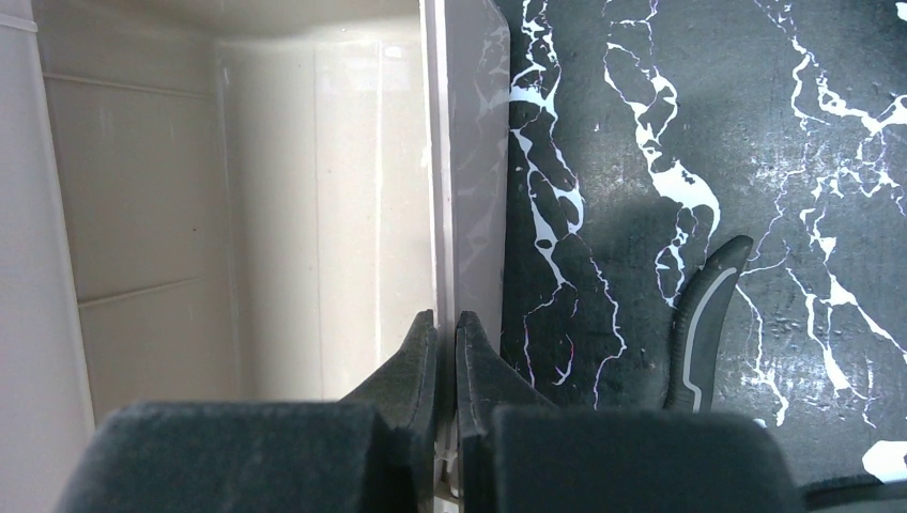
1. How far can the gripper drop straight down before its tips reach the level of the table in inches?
3.5
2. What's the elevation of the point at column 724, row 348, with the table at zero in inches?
0.0
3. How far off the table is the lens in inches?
8.5
